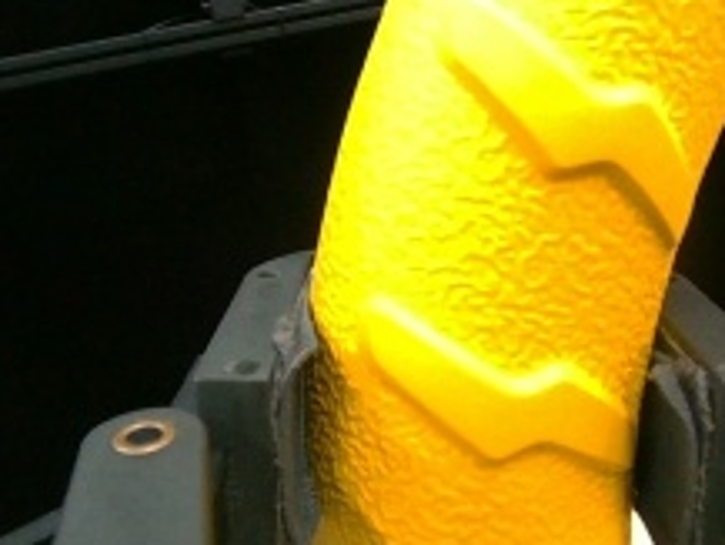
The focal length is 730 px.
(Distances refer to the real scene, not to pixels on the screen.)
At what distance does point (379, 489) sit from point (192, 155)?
1066 mm

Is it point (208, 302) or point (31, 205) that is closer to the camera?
point (31, 205)

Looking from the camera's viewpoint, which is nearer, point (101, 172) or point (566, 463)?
point (566, 463)

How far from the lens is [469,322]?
7.1 centimetres

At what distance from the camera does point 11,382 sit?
1139 mm

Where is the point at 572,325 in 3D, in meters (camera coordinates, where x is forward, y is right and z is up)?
(0.071, 0.021, -0.005)

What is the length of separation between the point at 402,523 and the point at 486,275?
1.10 inches

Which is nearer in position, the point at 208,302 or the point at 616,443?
the point at 616,443

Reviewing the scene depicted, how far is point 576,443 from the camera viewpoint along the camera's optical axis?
0.240 feet

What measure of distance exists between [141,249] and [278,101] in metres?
0.30

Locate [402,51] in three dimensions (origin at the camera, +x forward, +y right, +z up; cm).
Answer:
(7.2, 0.4, 2.2)

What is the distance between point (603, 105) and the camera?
0.07 m

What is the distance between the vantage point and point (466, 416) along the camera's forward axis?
71 millimetres

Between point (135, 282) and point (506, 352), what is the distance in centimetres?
112.4

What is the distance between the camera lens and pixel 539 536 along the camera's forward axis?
0.245 feet

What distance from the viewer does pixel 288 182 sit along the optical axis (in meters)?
1.14

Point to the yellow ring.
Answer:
(529, 285)

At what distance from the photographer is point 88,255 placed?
1.11 meters
